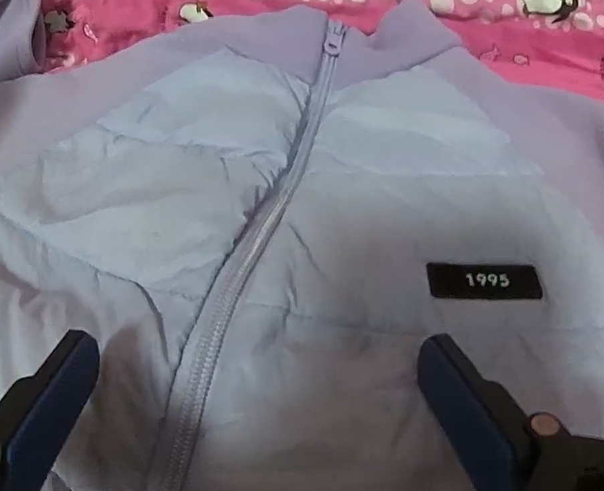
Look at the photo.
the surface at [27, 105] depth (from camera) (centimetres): 23.5
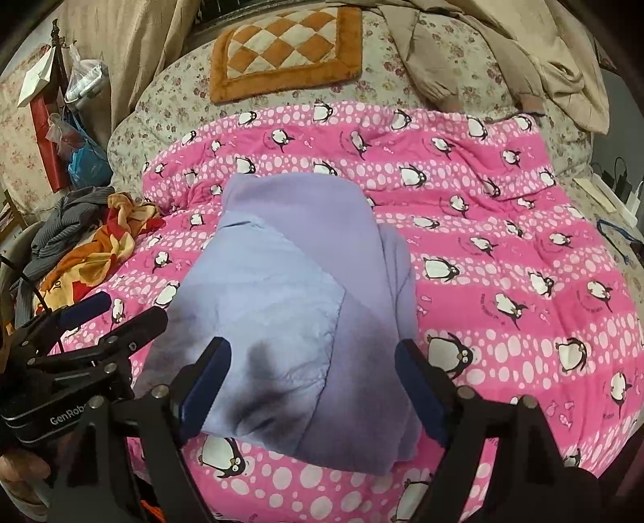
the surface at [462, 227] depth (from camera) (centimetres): 38.2
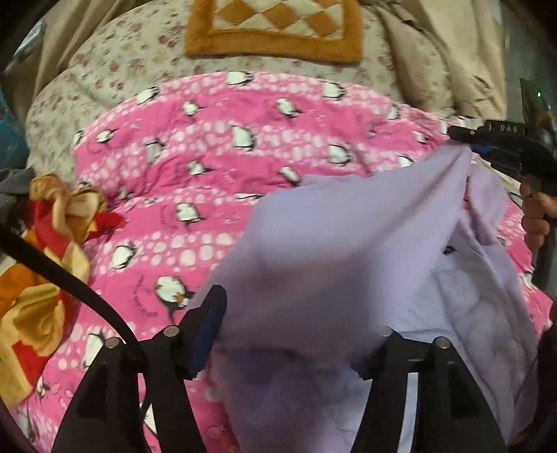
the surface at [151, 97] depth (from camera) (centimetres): 29.9
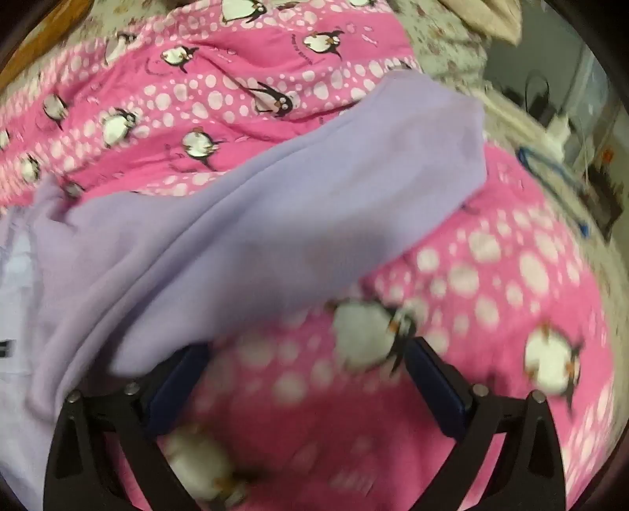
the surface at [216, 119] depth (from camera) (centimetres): 24.3
